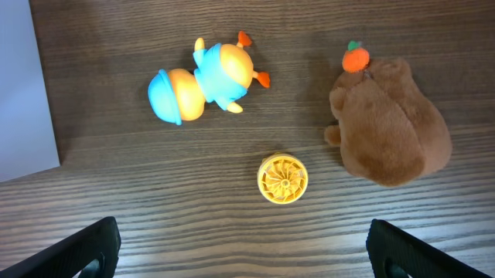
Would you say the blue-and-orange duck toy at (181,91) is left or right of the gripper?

left

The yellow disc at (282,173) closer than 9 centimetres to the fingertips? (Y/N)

N

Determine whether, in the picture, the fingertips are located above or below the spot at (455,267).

above

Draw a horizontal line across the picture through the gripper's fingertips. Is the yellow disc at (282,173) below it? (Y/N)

N

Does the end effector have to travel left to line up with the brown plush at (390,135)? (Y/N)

N

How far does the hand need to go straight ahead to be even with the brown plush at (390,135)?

0.102 metres

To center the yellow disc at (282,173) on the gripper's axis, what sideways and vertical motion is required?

right 0.037 metres, then down 0.065 metres

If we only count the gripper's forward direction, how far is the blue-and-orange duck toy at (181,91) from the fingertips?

0.151 metres

